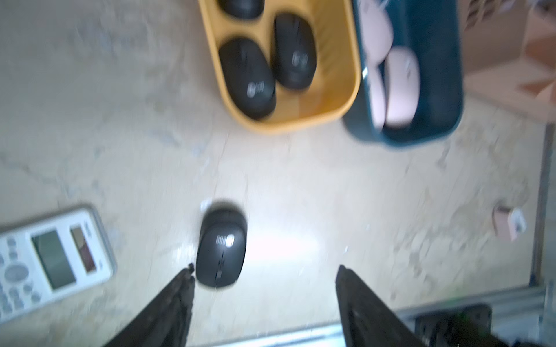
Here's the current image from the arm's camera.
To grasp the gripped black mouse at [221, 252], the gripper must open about 55 mm.
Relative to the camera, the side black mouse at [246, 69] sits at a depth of 225 mm.
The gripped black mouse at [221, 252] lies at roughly 229 mm from the camera.
